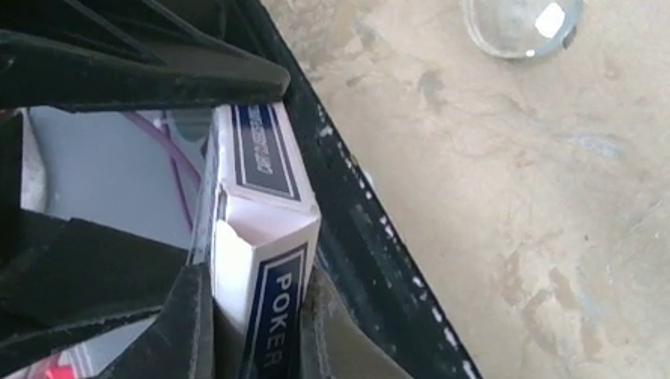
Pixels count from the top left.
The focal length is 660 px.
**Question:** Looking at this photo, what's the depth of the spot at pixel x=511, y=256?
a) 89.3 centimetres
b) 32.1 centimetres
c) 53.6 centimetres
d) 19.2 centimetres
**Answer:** b)

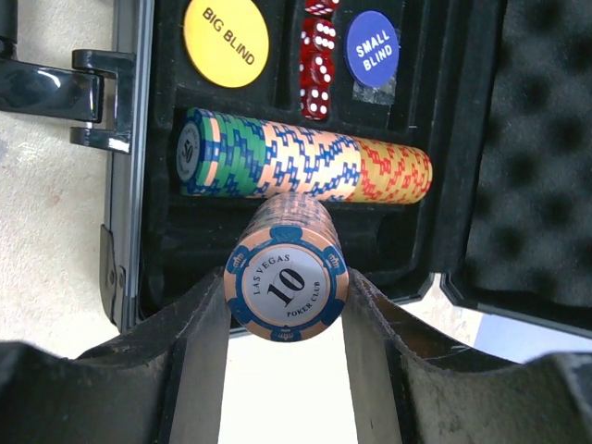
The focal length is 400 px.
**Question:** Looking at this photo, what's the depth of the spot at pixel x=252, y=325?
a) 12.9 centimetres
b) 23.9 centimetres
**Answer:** a)

